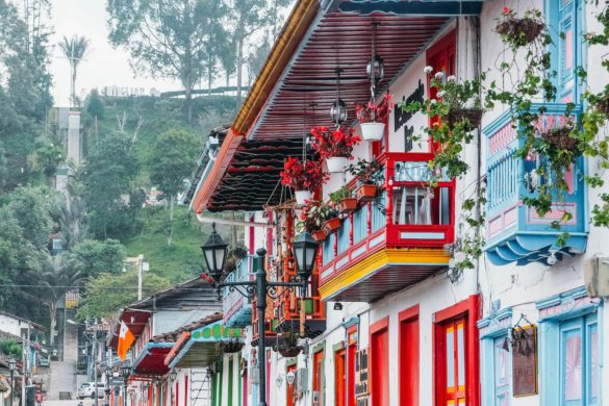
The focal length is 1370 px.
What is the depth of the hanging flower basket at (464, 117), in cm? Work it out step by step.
Opposite edges: (447, 118), (481, 118)
Physical size ≈ 26.3 cm
Size in the image = 481 - 447 = 34 px
Depth = focal length · physical size / size in the image = 1370 · 26.3 / 34 = 1059.7 cm
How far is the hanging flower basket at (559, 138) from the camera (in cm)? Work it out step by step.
Opposite edges: (541, 139), (578, 139)
Physical size ≈ 24.4 cm
Size in the image = 578 - 541 = 37 px
Depth = focal length · physical size / size in the image = 1370 · 24.4 / 37 = 903.5 cm
